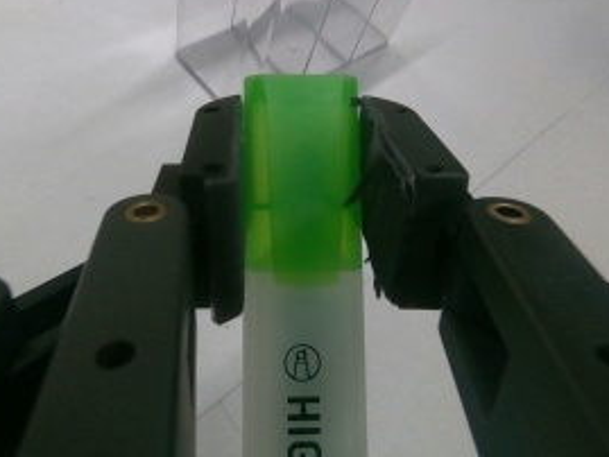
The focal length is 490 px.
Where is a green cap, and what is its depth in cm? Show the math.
Pixel: (302, 123)
Edge pixels: (303, 75), (303, 283)
Apparent span = 283 - 75 = 208 px
True span: about 4.5 cm
Distance from the camera = focal length * true span / apparent span = 490 * 4.5 / 208 = 10.6 cm
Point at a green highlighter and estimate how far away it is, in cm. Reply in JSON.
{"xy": [304, 417], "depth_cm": 10.2}
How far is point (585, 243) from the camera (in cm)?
25.5
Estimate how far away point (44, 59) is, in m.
0.249
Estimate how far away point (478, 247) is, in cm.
7.3
